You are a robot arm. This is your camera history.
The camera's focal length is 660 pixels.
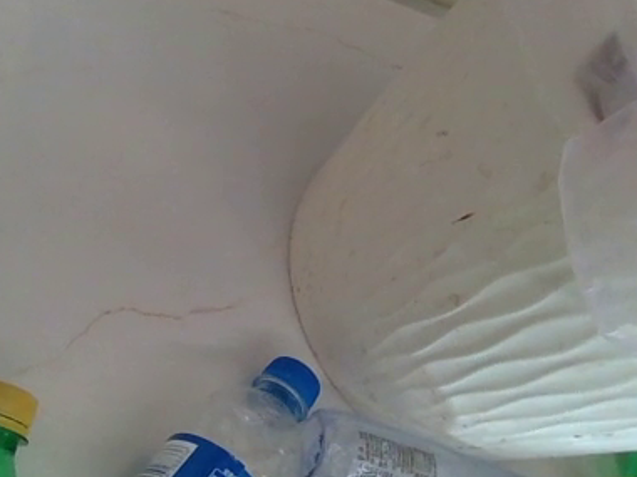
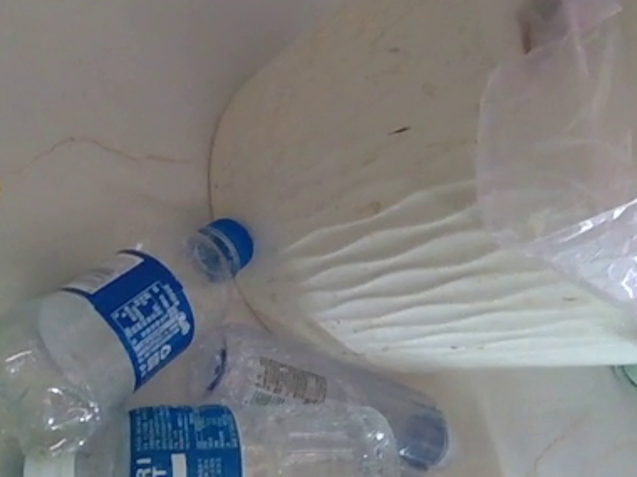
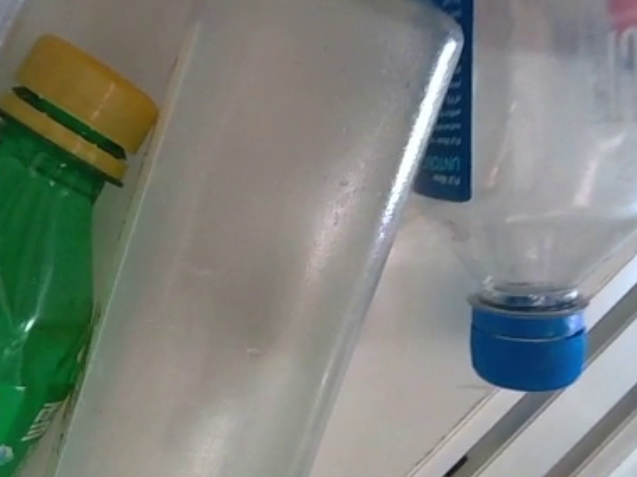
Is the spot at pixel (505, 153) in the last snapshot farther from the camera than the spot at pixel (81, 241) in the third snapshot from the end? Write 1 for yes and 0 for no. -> 0
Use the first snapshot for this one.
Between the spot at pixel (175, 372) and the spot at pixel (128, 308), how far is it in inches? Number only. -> 1.6
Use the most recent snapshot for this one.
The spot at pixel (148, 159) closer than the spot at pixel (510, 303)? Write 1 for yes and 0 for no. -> 1
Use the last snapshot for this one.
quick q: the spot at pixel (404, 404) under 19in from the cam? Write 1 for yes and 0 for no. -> 1
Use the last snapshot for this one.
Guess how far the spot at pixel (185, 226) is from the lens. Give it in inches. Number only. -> 5.2
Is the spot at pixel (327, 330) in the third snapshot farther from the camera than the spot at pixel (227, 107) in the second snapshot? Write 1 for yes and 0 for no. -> 0
